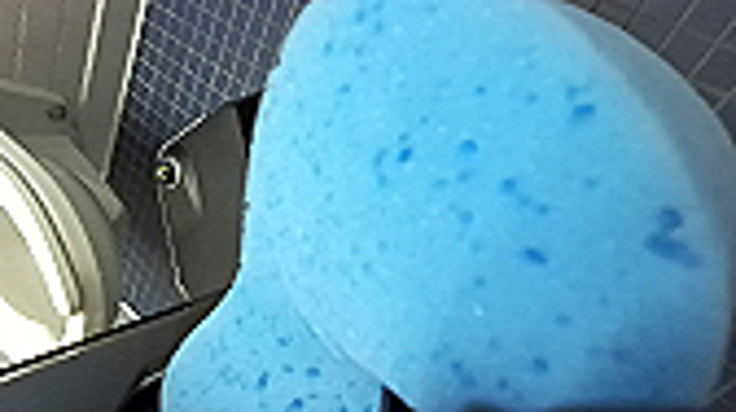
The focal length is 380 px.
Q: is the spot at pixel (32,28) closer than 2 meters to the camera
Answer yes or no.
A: Yes
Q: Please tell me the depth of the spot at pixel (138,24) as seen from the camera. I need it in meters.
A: Approximately 1.036 meters
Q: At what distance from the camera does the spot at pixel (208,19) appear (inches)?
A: Approximately 36.8 inches
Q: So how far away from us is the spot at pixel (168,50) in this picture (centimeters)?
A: Approximately 101.7 centimeters
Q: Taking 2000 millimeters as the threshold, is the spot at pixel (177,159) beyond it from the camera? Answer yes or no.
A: No
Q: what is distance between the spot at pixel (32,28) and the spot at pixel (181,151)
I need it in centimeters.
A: Approximately 56.4 centimeters
